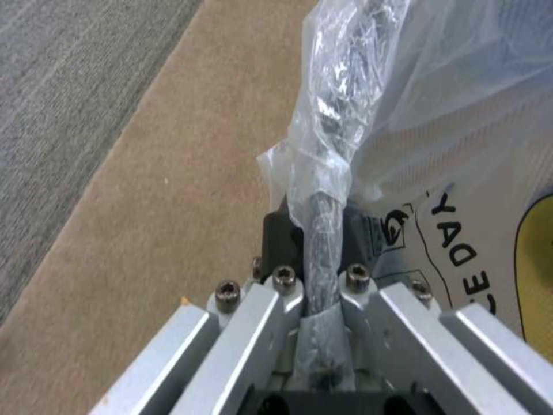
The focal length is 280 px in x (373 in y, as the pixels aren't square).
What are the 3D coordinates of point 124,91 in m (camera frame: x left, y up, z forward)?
(0.270, 0.156, 0.494)

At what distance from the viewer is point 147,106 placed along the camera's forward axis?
0.482 m

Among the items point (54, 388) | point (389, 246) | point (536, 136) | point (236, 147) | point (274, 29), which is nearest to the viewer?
point (536, 136)

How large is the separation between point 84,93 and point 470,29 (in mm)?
548

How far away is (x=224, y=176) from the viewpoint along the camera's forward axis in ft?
1.516

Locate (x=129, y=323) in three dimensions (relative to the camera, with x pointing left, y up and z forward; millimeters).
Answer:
(193, -111, 363)

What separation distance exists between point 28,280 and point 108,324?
0.117 meters

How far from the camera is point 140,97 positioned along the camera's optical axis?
1.625 ft

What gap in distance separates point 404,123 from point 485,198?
0.075m

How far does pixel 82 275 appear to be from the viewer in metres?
0.373

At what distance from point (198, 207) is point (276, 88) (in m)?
0.239

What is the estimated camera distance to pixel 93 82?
48.9 cm

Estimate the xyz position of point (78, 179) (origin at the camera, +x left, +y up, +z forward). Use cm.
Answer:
(30.3, 3.4, 42.5)

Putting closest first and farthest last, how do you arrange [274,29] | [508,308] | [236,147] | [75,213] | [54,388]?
[508,308]
[54,388]
[75,213]
[236,147]
[274,29]

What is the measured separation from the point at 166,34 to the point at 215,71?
0.398 feet

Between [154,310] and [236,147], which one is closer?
[154,310]

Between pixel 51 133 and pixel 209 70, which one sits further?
pixel 209 70

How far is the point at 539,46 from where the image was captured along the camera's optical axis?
165 mm

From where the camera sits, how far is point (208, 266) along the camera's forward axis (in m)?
0.408

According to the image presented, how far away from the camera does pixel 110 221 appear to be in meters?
0.405

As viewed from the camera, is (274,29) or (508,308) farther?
(274,29)

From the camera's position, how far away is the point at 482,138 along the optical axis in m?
0.200

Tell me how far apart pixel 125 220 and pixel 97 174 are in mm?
75
